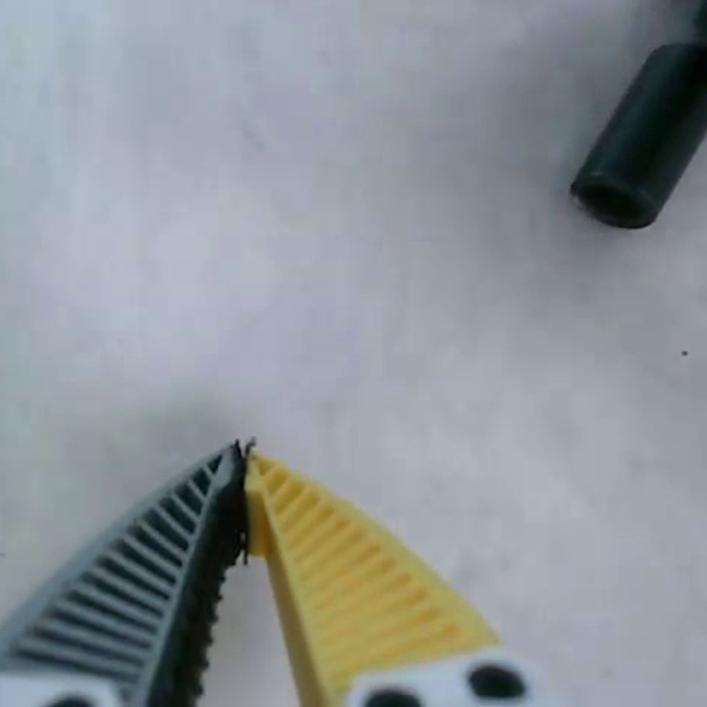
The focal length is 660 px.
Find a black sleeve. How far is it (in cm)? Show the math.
Pixel: (656, 133)
Endpoints: (615, 110), (692, 155)
Span in the image = sqrt((692 - 615)^2 + (155 - 110)^2) = 89 px
Real span ≈ 1.7 cm
Depth = focal length * real span / span in the image = 660 * 1.7 / 89 = 12.6 cm
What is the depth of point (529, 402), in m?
0.138
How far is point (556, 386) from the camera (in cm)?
13.8
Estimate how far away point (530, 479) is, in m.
0.135
